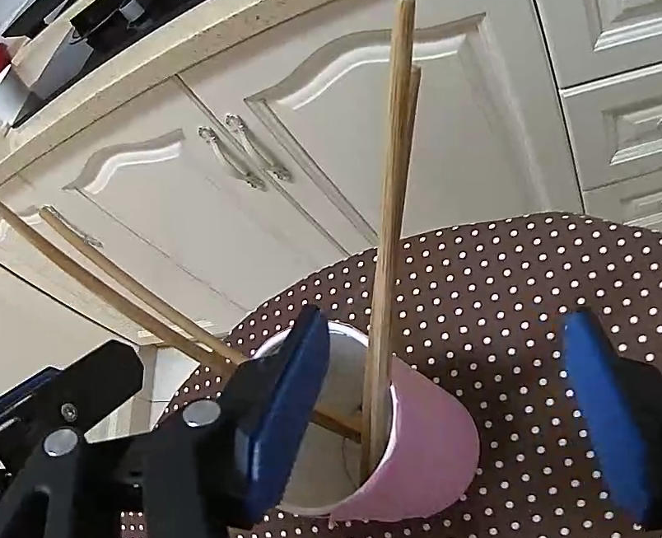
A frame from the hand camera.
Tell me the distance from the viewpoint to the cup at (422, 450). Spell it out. Nineteen centimetres.
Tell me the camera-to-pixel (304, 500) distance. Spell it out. Nineteen centimetres.
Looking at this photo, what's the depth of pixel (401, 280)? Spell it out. Thirty-three centimetres.
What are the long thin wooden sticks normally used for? Picking up food
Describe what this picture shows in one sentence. A gripper with blue-padded fingers is over a pink cup holding wooden chopsticks on a brown polka-dot tablecloth, with cream kitchen cabinets behind.
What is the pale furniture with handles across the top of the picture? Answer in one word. Cabinets
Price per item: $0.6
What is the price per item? The price per item is $0.6.
